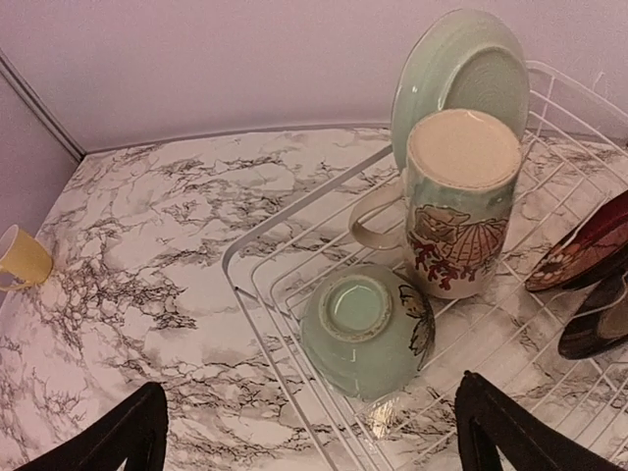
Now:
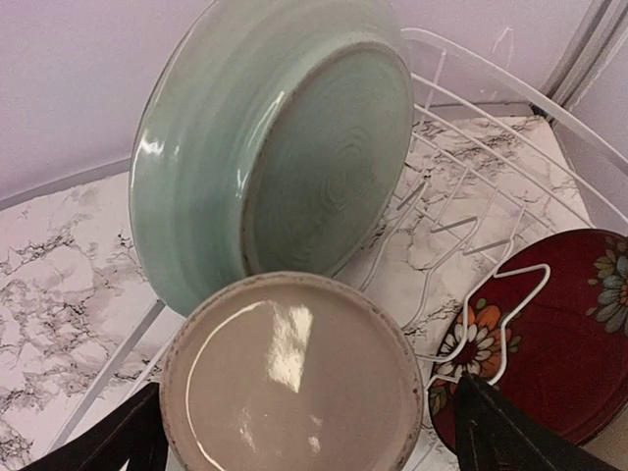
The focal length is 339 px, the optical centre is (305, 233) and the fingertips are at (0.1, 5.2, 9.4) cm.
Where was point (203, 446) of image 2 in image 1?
[427, 154]
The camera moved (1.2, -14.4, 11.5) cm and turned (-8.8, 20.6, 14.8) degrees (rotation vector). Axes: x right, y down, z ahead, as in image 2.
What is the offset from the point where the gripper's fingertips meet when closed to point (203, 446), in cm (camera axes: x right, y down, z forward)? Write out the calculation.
Same point in image 1: (427, 154)
Lens distortion: too large to triangulate
Depth ≈ 7.8 cm
Right of the camera ≈ -2.8 cm
Down from the camera ≈ 5.9 cm
Offset = (right, down, depth) − fingertips = (-2.8, 5.9, 7.8) − (0.1, 5.2, 9.4) = (-2.9, 0.7, -1.6) cm
Would the fingertips close on that exact spot? maybe
